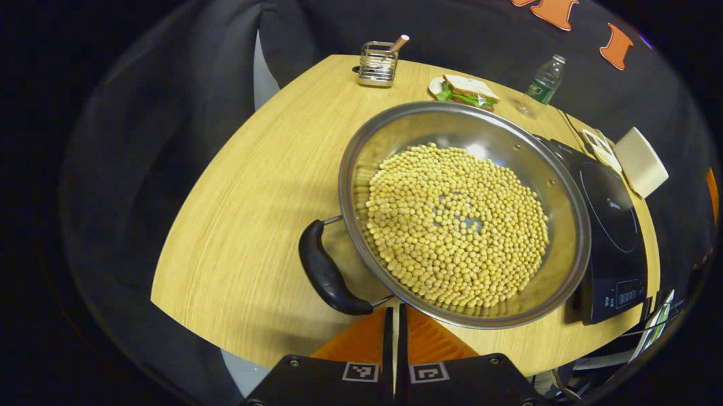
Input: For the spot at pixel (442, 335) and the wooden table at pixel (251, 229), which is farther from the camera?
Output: The wooden table at pixel (251, 229) lies farther out.
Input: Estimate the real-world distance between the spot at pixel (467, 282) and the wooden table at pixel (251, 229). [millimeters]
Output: Around 219 mm, point to point.
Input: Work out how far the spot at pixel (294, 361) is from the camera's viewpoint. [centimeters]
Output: Close to 6.4 cm.
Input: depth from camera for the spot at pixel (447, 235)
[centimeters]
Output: 19.5 cm or so.
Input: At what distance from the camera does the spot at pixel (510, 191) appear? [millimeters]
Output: That's 224 mm.
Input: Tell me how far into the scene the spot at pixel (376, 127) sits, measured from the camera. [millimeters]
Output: About 200 mm.
